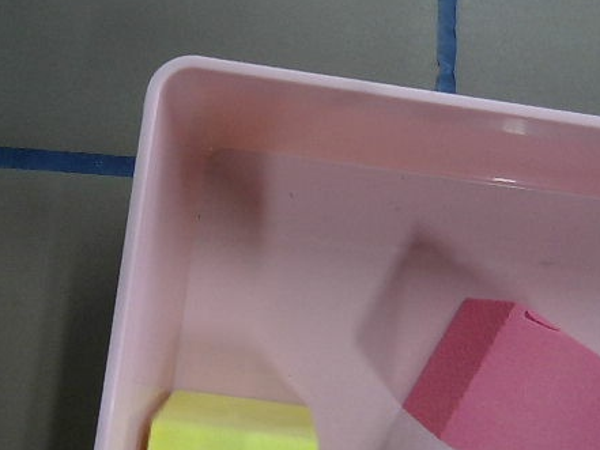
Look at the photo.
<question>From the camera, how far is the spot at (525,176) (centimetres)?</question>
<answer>29.7 cm</answer>
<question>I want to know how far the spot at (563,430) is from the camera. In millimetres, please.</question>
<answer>248 mm</answer>
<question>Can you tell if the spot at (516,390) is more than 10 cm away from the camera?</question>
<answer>yep</answer>
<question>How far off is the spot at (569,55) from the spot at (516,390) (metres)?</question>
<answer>0.179 m</answer>
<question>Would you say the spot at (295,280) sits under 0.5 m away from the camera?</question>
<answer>yep</answer>
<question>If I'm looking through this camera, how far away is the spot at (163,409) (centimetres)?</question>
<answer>26.3 cm</answer>
